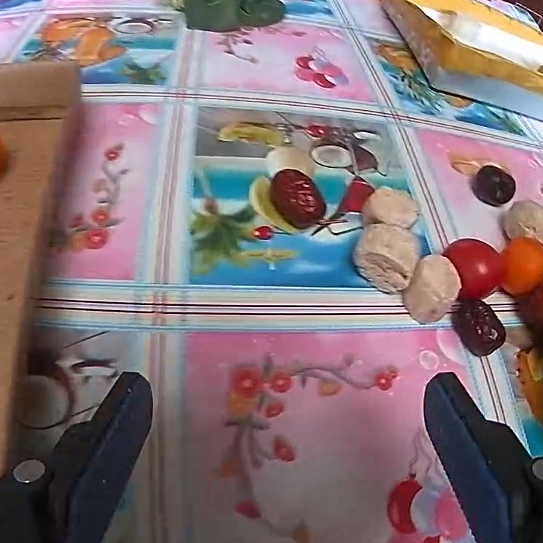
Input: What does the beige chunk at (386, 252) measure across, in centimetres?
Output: 2.7 centimetres
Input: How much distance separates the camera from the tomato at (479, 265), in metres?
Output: 0.196 metres
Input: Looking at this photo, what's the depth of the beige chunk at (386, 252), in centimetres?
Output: 18.9 centimetres
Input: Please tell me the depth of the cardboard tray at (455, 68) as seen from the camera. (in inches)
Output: 12.4 inches
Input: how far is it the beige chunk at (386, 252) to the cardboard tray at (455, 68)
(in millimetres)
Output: 214 millimetres
